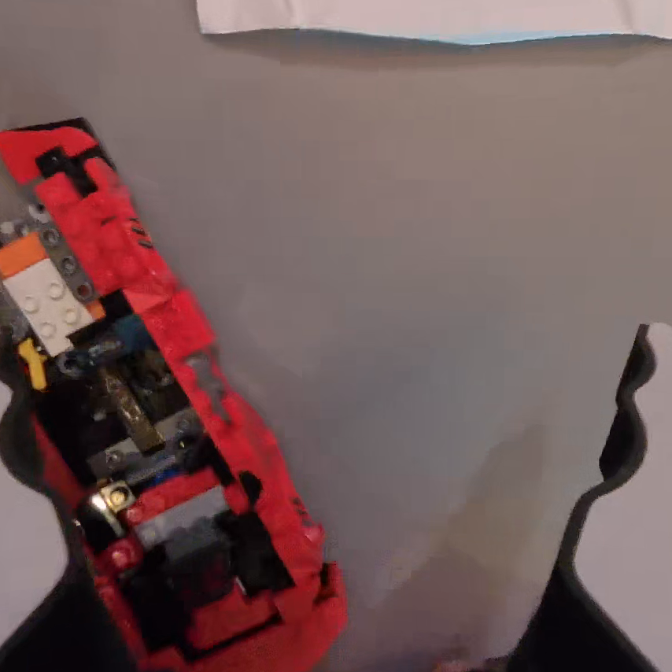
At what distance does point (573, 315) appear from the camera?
0.19 metres

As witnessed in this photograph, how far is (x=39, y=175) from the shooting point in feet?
0.56

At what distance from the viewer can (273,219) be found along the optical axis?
18.4 cm

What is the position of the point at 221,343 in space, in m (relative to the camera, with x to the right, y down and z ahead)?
(-0.035, 0.003, 0.192)

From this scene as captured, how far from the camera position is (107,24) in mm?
171

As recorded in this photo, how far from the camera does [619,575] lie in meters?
0.07

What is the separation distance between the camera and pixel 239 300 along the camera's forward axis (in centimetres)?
19.0

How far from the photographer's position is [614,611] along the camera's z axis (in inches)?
2.60

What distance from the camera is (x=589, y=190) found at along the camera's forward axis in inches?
7.28

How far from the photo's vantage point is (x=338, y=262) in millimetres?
188
